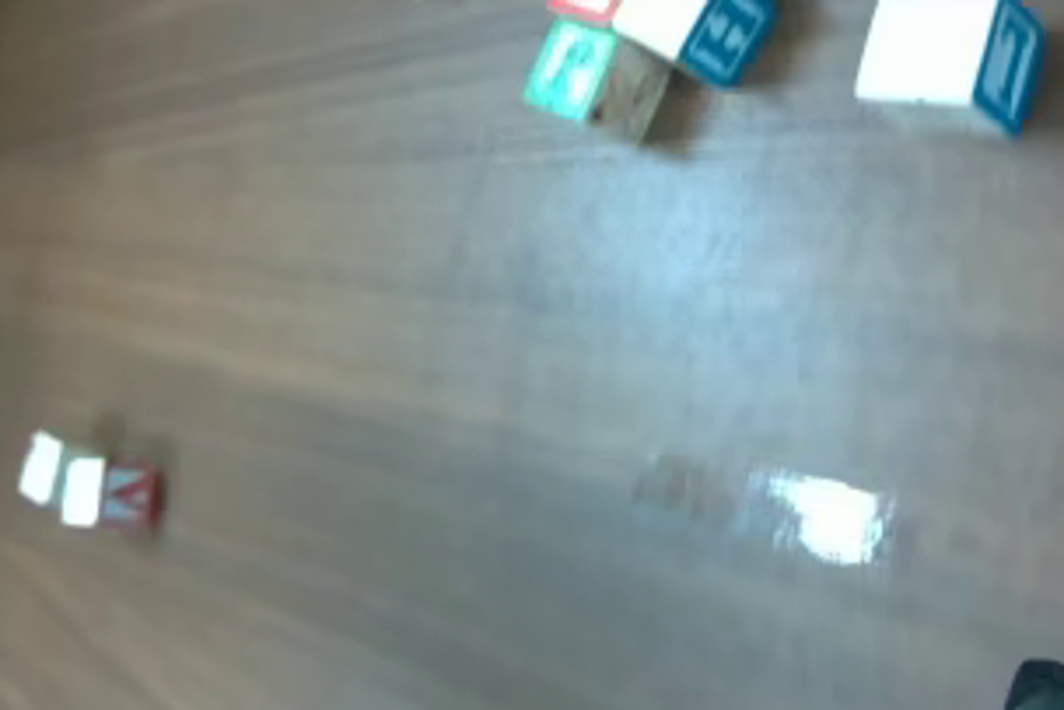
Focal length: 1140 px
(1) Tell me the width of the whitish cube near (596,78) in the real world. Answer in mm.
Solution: 27 mm
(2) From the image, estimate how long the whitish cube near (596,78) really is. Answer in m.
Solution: 0.042 m
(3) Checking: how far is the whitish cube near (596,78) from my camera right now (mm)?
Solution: 351 mm
